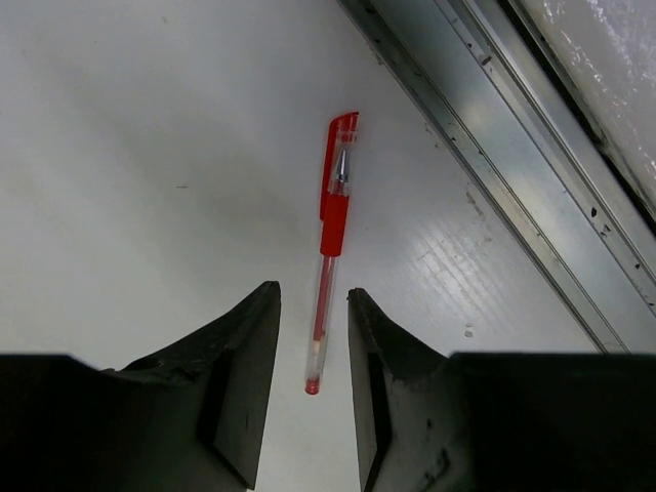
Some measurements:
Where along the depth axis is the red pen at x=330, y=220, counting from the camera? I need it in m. Depth: 0.189 metres.
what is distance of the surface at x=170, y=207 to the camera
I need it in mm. Its depth is about 204 millimetres.
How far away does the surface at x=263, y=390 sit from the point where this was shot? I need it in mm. 122 millimetres.
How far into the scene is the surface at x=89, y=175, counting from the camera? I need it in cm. Roughly 20.4 centimetres from the viewpoint.
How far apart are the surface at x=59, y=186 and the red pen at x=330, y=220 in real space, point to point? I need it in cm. My estimate is 14.4 centimetres.
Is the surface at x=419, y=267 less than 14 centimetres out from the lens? no
